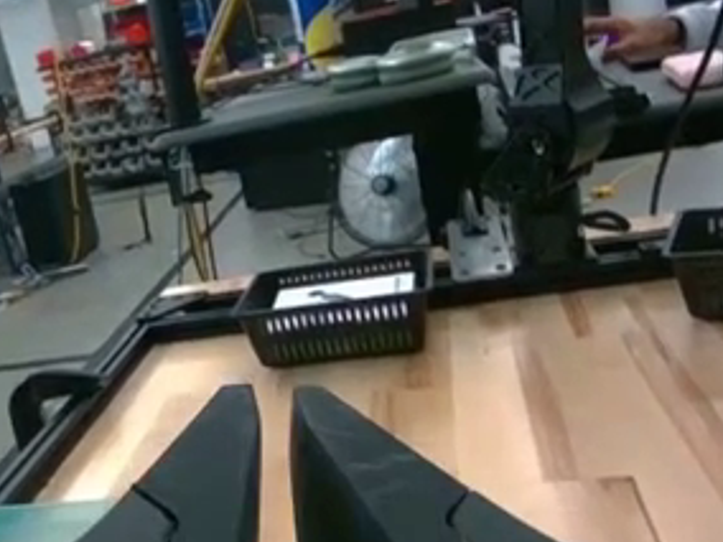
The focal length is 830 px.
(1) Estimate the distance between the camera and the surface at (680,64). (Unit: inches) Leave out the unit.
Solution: 45.8
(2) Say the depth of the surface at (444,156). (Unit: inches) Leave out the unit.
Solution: 43.4
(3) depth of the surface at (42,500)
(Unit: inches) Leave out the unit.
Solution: 19.9
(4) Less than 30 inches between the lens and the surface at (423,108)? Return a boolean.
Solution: False
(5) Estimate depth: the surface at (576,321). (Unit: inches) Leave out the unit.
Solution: 25.5
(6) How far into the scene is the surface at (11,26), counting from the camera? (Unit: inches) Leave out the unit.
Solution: 188.8
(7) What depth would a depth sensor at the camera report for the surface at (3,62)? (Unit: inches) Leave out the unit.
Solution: 188.6
